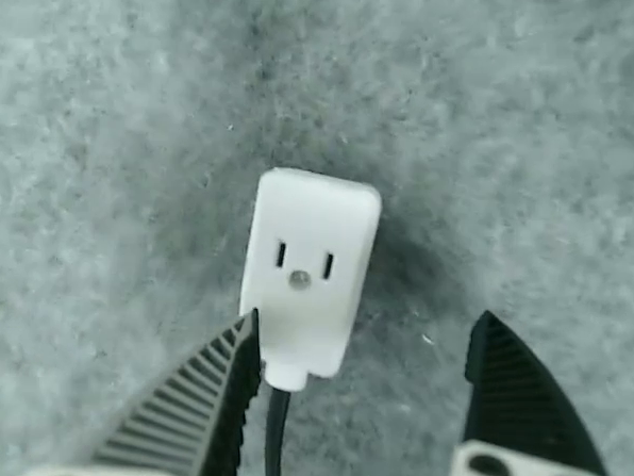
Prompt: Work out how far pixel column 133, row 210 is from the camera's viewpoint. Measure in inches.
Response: I'd estimate 5.2 in.

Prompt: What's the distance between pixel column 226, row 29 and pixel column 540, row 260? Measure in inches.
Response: ~3.8 in

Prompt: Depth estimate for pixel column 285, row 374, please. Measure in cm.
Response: 11.3 cm.

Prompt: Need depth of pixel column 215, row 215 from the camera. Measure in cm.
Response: Roughly 12.9 cm.

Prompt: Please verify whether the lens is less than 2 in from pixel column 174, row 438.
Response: nope

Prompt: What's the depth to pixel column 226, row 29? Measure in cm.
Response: That's 12.2 cm.

